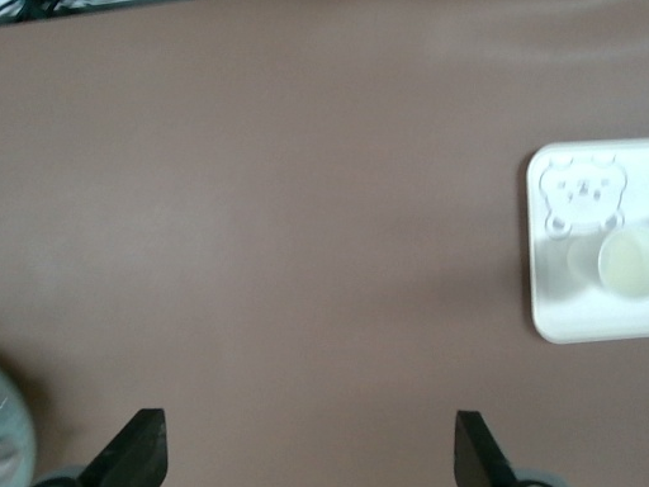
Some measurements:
> Could you estimate how far the point at (404, 28) is from the camera?
around 0.548 m
> So how far away from us is the point at (98, 355) in this picture?
around 0.556 m
> How far from the camera would you say the point at (356, 369) is?
around 0.557 m
> What distance separates the point at (553, 434) from the camera?
around 0.559 m
> Please report the distance between the lens and the point at (114, 80).
around 0.548 m
